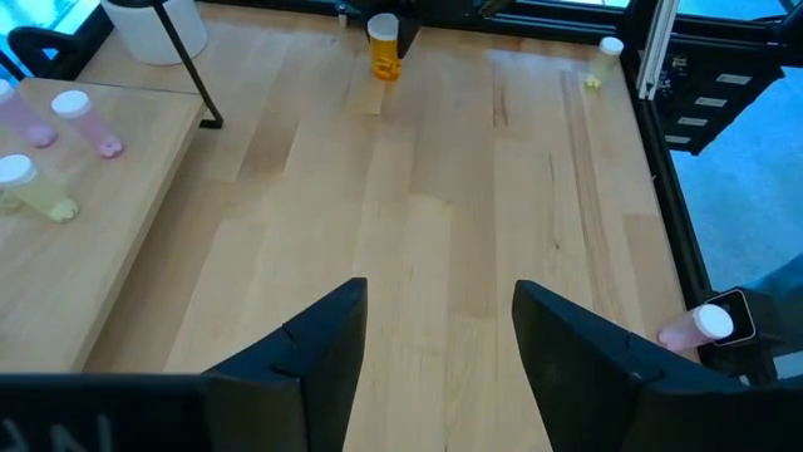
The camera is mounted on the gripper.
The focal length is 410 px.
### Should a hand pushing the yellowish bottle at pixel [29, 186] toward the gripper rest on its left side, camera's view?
yes

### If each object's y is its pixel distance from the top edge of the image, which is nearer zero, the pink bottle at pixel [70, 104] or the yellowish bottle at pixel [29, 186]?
the pink bottle

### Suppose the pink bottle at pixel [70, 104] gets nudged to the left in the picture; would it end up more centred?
no

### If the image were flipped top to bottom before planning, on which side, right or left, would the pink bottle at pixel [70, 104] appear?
left

